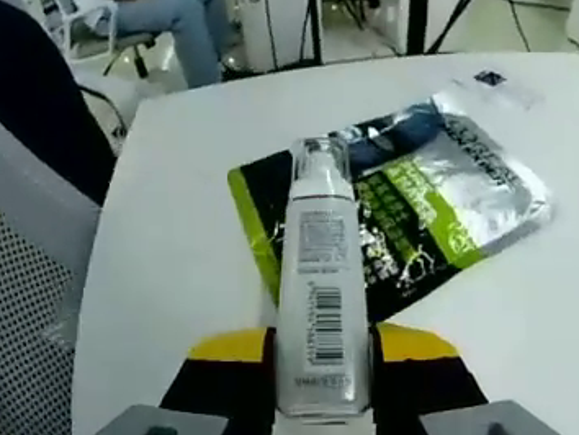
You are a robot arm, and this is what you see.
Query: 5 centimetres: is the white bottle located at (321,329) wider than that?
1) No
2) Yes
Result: 1) No
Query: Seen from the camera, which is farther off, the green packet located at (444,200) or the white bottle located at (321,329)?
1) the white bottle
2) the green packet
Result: 2) the green packet
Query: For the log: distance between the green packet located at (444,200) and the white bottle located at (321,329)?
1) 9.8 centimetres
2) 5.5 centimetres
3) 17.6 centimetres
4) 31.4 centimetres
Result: 1) 9.8 centimetres
